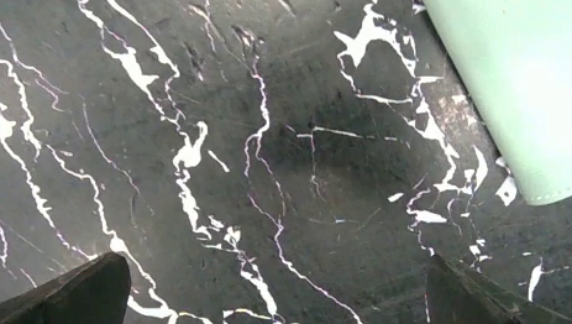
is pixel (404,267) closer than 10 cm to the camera No
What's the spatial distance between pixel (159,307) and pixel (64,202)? Estimated: 6.4 cm.
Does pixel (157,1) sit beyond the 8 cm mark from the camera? Yes
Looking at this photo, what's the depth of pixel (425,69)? That's 20.3 cm.
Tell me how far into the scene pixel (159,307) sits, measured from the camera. 24.9 cm from the camera.
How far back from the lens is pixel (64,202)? I'd say 23.8 cm.
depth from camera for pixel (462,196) 21.6 cm.
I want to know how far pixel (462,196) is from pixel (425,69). My estimate is 5.4 cm.
